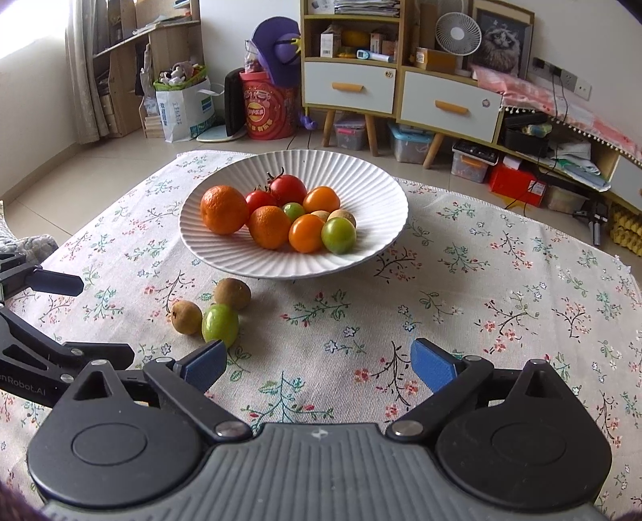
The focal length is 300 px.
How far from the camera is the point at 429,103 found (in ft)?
2.847

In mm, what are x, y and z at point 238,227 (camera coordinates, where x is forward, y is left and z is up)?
(237, 66, 36)

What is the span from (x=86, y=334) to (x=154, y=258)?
0.102 meters

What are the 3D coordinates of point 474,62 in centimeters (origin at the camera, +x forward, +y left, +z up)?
(82.7, -60.6, 81.5)

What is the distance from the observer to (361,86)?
0.921 metres

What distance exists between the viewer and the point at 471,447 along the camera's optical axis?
0.045 m

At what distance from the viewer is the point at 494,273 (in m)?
0.249

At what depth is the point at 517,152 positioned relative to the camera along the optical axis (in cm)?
82.4

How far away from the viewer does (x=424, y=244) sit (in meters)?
0.274

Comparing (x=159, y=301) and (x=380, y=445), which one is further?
(x=159, y=301)

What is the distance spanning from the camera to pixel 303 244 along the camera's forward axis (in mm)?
227

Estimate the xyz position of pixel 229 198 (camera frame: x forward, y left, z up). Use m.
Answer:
(0.224, 0.070, 0.058)

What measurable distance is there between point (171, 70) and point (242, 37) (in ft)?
1.316

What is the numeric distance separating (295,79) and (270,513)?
1.346 m

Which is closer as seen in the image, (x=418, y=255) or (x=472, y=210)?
(x=418, y=255)

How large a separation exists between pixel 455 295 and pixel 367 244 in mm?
87

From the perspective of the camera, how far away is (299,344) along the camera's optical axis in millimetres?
200

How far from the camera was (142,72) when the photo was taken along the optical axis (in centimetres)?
112.0

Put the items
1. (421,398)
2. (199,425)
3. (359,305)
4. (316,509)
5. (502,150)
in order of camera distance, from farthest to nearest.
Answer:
(502,150) → (359,305) → (421,398) → (199,425) → (316,509)

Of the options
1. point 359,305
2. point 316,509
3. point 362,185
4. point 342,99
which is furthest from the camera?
point 342,99

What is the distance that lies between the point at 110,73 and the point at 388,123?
1.814m

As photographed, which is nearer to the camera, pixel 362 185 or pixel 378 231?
pixel 378 231

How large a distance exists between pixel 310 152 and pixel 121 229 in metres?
0.246
